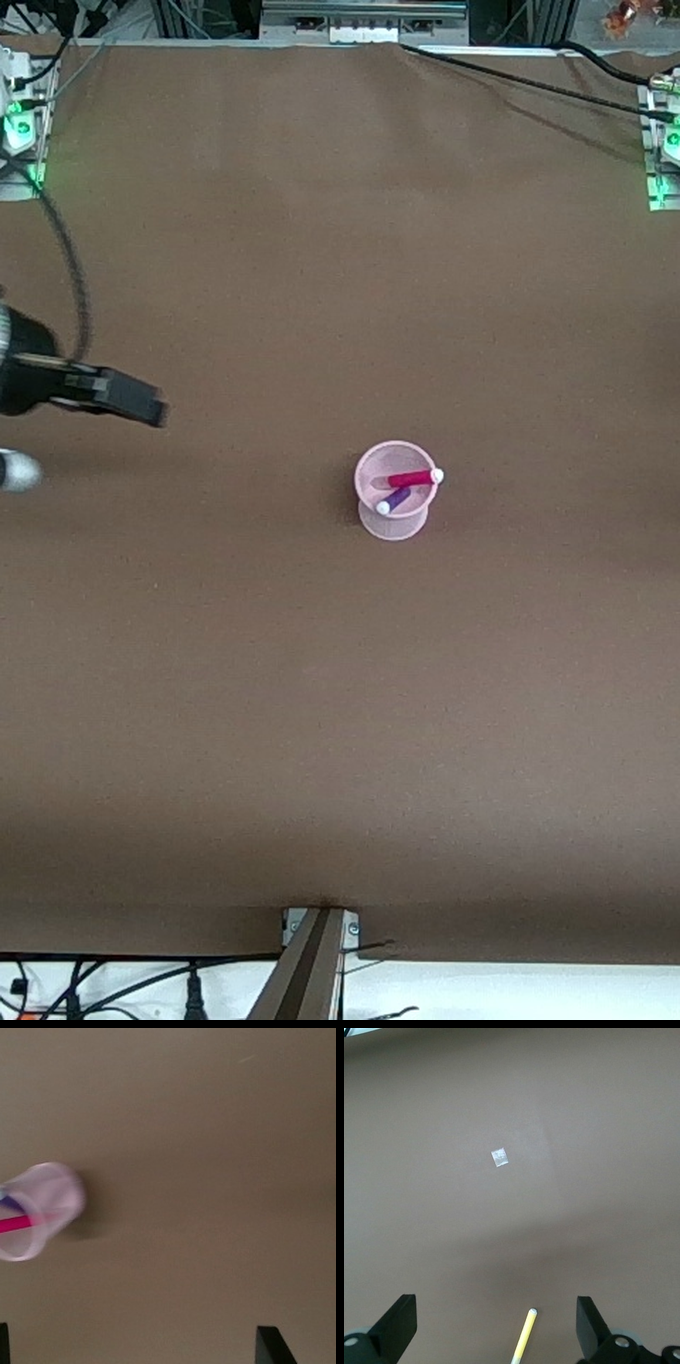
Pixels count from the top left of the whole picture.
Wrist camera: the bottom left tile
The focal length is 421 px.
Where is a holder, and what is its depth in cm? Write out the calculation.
Location: (27, 1210)
Edge pixels: (14, 1178), (44, 1246)
Size in pixels = sqrt((44 - 14)^2 + (1246 - 1178)^2) = 74 px
True size: about 8.3 cm
Depth = focal length * true size / size in pixels = 421 * 8.3 / 74 = 47.2 cm
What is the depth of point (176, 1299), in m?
0.532
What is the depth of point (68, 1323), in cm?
60.1
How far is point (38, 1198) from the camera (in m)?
0.462
